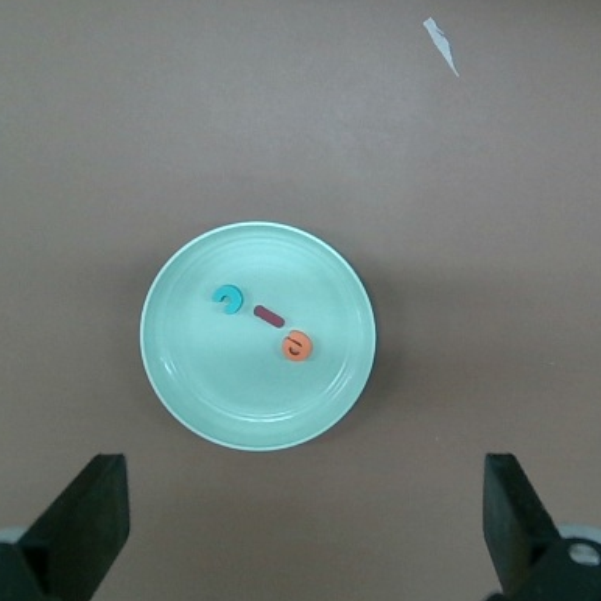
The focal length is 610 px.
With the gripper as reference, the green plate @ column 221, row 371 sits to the left.
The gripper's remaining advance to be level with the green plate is 35.9 centimetres.
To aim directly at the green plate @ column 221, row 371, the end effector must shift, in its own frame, down.
